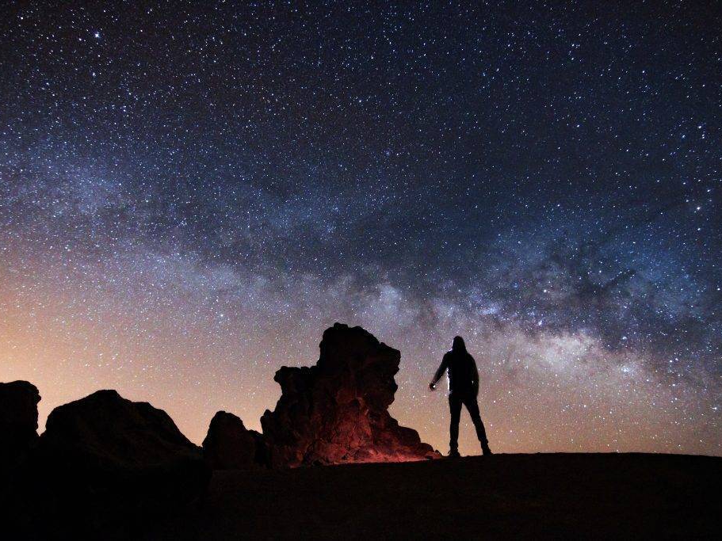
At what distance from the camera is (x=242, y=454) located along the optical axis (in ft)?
47.8

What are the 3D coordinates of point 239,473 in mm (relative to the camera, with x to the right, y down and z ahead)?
(-1859, 3149, 6569)

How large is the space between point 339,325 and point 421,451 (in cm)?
664

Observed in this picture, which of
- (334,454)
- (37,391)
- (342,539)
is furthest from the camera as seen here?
(334,454)

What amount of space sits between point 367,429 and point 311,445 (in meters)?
2.53

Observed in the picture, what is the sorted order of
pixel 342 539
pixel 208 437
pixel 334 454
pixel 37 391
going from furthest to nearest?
pixel 334 454
pixel 208 437
pixel 37 391
pixel 342 539

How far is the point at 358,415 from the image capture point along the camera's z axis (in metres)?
18.9

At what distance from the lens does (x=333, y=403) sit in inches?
743

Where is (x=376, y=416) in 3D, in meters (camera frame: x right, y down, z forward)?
(0.71, 6.79, 19.43)

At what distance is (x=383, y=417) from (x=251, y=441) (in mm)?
6688

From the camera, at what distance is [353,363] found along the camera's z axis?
1956cm

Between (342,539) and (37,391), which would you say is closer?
(342,539)

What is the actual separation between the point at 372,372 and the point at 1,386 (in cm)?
1567

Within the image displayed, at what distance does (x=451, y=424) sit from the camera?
8549mm

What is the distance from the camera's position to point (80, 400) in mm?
5209

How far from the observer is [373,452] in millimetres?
18115

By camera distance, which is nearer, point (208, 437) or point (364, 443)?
point (208, 437)

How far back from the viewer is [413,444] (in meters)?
18.8

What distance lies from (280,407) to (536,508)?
15.8m

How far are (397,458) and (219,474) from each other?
1283 centimetres

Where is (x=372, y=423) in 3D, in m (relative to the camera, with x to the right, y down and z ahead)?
(0.52, 7.04, 19.20)

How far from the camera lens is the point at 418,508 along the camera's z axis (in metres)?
4.47

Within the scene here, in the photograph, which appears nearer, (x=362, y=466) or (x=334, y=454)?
(x=362, y=466)
